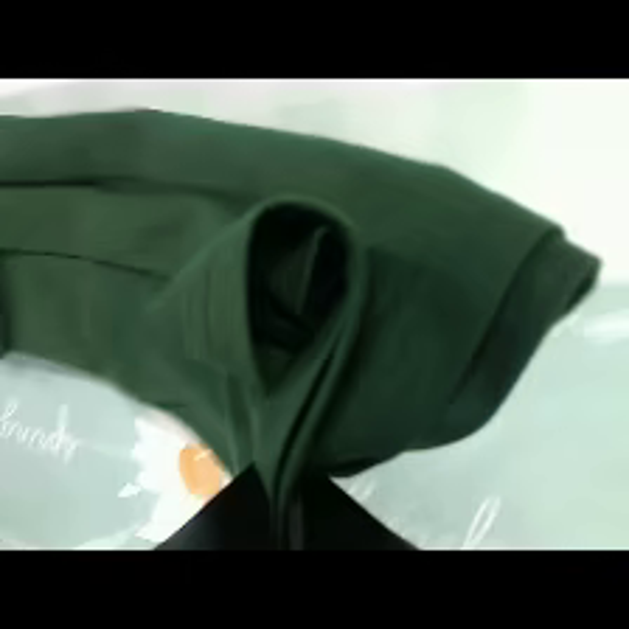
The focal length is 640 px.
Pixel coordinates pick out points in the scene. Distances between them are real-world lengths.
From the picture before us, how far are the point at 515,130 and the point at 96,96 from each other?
25.3 centimetres

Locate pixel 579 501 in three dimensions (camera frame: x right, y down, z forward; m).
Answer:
(0.139, 0.069, 0.293)

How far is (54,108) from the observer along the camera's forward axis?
0.410 m

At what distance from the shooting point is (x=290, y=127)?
327mm

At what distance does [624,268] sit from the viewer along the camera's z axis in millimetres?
259

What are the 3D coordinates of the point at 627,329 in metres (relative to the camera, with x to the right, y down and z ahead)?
(0.145, -0.008, 0.265)

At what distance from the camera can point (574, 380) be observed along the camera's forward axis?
28.1 centimetres

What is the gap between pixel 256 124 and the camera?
1.105 feet

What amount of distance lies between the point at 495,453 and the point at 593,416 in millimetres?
47

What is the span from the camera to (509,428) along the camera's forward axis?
0.987 ft

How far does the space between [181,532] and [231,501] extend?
19 millimetres

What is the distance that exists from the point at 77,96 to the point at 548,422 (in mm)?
331

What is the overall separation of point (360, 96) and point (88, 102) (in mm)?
188

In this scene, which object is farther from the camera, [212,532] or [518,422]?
[518,422]

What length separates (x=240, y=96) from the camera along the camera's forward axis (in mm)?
338

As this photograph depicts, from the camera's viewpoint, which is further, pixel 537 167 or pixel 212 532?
pixel 537 167

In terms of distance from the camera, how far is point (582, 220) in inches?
10.32

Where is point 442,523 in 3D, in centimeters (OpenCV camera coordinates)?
(8.6, 8.9, 32.8)

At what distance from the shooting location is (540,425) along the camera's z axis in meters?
0.293

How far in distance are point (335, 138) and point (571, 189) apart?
0.363ft
